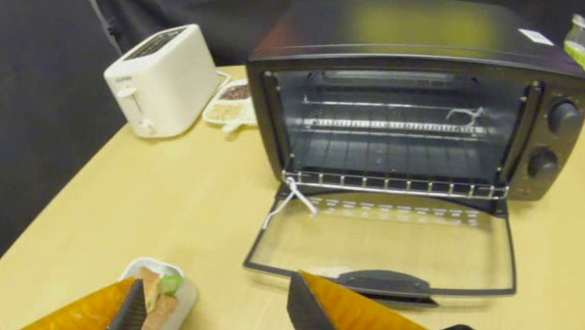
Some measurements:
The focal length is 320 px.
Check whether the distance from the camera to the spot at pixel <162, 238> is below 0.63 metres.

yes

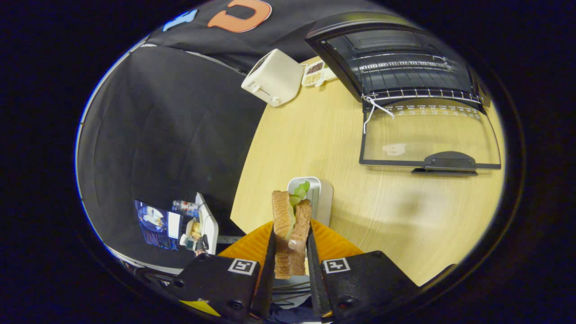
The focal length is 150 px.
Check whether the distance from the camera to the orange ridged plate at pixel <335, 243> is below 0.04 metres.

no

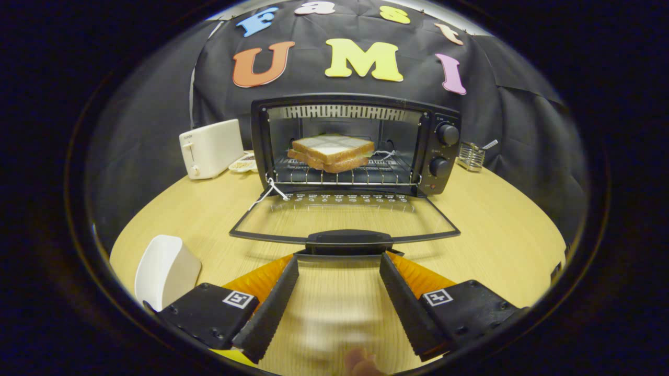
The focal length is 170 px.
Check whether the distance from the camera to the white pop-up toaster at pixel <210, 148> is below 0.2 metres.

no

